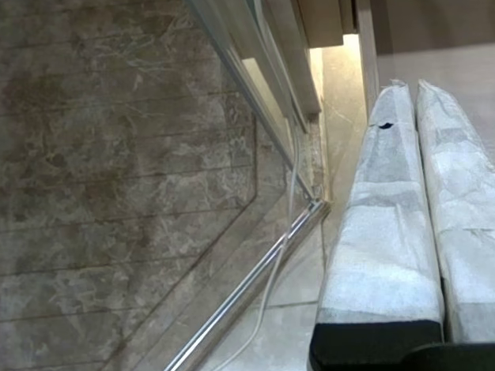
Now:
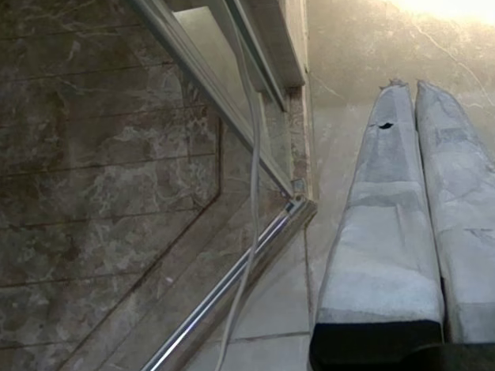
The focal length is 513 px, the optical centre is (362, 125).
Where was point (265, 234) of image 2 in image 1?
[292, 227]
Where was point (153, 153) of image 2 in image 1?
[203, 164]
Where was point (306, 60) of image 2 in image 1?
[321, 91]
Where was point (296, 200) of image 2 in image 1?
[315, 201]
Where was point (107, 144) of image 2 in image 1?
[168, 157]
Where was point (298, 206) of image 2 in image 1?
[317, 206]
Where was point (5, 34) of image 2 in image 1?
[82, 69]
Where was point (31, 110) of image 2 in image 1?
[106, 130]
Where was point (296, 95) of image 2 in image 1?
[314, 120]
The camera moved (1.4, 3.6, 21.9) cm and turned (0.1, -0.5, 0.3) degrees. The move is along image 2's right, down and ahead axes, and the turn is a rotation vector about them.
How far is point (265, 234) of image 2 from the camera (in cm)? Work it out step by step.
In image 1: (292, 227)
Lens distortion: small
Without the rotation = (292, 227) rotated by (-0.1, 0.5, -0.3) degrees = (297, 228)
Disparity in x = 297 − 265 = 32 px
Pixels from centre = 297 − 362 = -65 px
Depth = (focal length × move right − pixels from centre × move ahead) / disparity = (513 × 1.4 − (-65) × 21.9) / 32 = (718.2 − (-1423.5)) / 32 = 2141.7 / 32 = 66.9 cm
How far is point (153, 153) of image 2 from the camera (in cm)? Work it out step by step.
In image 1: (203, 164)
Lens distortion: small
Without the rotation = (203, 164) rotated by (-0.1, 0.5, -0.3) degrees = (208, 166)
Disparity in x = 208 − 153 = 55 px
Pixels from centre = 208 − 362 = -154 px
Depth = (focal length × move right − pixels from centre × move ahead) / disparity = (513 × 1.4 − (-154) × 21.9) / 55 = (718.2 − (-3372.6)) / 55 = 4090.8 / 55 = 74.4 cm
